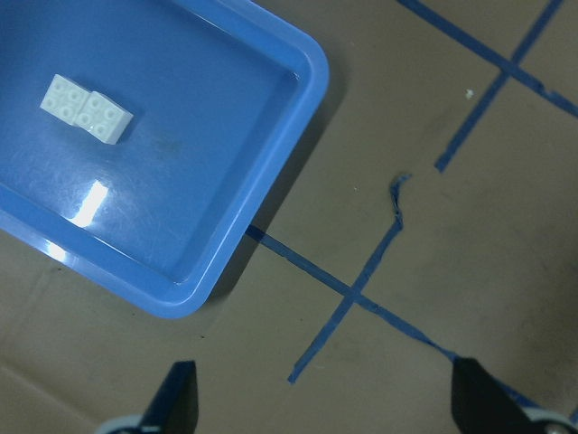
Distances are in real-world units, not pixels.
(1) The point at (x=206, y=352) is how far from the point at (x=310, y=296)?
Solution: 11.1cm
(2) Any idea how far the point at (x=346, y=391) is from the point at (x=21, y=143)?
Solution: 37.5cm
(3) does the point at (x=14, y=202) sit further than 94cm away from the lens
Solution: no
